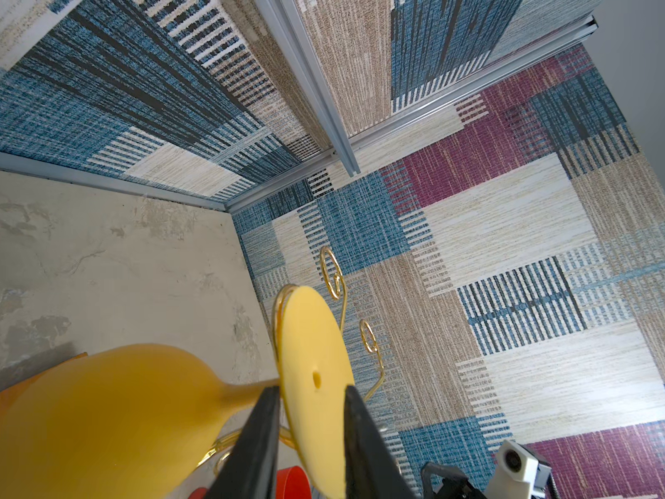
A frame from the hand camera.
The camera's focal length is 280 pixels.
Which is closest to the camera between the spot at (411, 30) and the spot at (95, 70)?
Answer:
spot at (95, 70)
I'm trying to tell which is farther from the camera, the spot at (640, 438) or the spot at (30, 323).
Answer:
spot at (640, 438)
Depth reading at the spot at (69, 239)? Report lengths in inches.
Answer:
13.8
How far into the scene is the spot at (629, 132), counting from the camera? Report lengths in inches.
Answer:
25.1
